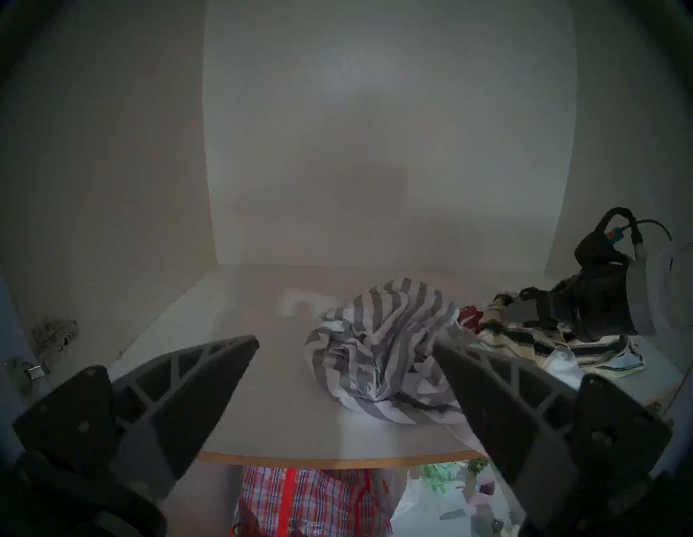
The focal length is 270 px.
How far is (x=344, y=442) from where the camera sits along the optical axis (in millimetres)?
251

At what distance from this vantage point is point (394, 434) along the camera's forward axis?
262 mm

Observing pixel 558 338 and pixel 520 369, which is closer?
pixel 520 369

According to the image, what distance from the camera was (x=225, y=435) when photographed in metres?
0.25

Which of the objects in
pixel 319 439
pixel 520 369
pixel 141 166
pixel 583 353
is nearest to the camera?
pixel 520 369

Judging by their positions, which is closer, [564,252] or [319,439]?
[319,439]

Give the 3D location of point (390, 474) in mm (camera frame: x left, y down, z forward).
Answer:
(-137, 621, 713)

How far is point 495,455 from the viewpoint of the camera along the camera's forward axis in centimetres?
6.6

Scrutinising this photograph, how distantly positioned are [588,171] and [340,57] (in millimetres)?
684

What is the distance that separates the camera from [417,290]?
17.12 inches

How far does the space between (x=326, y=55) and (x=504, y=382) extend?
68.8cm

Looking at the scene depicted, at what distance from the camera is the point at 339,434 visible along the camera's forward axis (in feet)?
0.85

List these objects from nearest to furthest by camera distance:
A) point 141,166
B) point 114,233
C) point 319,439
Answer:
point 319,439 → point 114,233 → point 141,166

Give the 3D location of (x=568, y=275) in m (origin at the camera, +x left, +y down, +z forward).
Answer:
(-0.626, 0.023, 0.658)

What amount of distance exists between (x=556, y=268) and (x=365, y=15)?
0.84 m

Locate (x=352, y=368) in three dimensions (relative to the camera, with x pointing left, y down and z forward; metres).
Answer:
(-0.009, 0.116, 0.296)

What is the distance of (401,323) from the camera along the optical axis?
35.6cm

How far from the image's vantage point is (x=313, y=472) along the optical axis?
0.71 metres

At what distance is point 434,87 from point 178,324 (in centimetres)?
72.6

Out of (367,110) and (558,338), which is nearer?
(558,338)

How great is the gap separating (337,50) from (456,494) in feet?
4.58

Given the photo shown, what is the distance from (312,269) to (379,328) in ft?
1.24

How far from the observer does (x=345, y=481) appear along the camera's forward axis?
682mm
